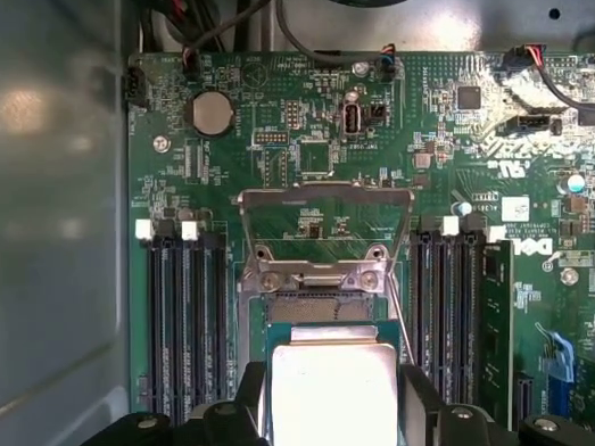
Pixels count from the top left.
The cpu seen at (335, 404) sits 13.1 cm from the camera.
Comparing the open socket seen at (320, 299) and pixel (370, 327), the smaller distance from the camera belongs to pixel (370, 327).
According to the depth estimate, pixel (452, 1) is 22.8 cm from the camera.
